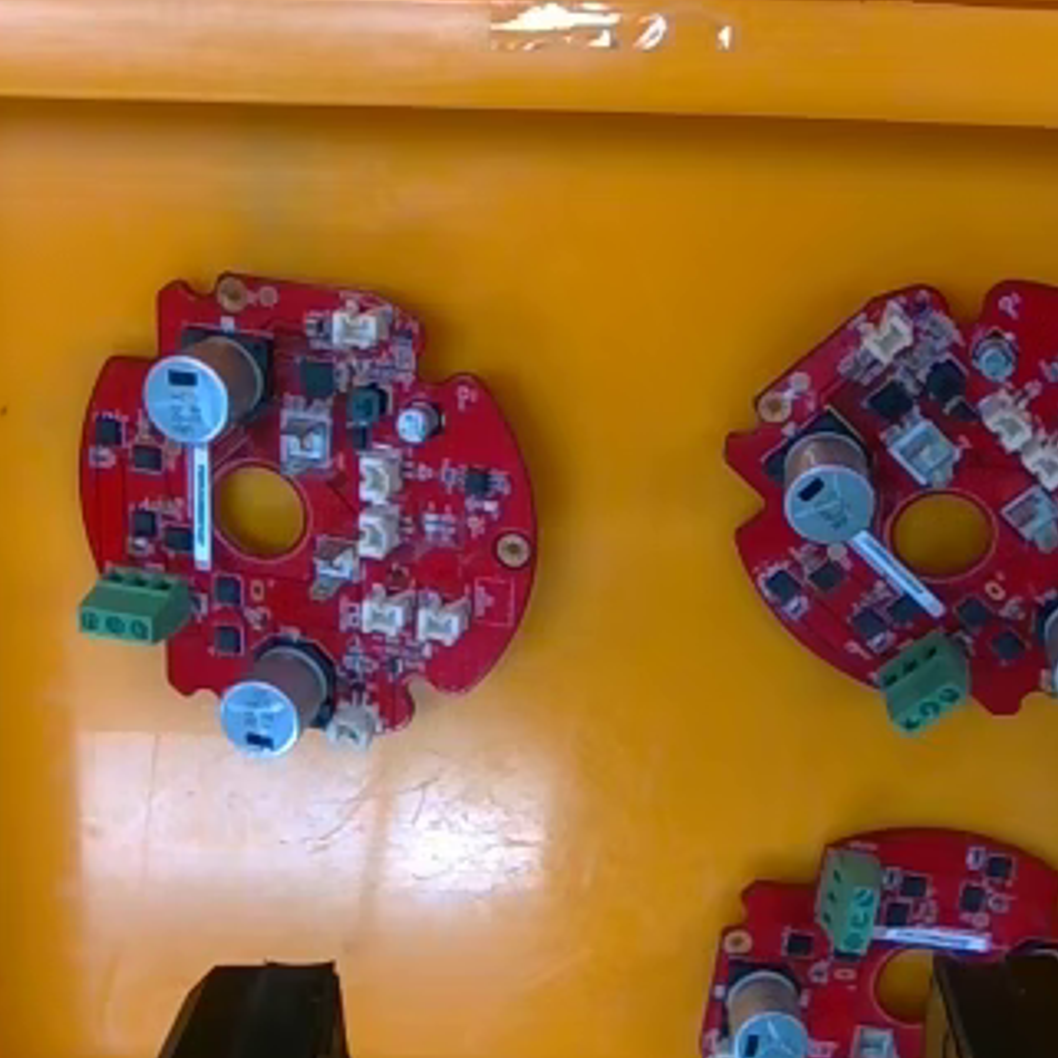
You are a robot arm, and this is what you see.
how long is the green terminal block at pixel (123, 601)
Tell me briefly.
Along its longest axis, the green terminal block at pixel (123, 601) measures 0.020 m.
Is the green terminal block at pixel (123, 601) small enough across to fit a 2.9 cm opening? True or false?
True.
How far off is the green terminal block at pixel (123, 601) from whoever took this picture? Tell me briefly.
From the lens, the green terminal block at pixel (123, 601) is about 0.247 m away.
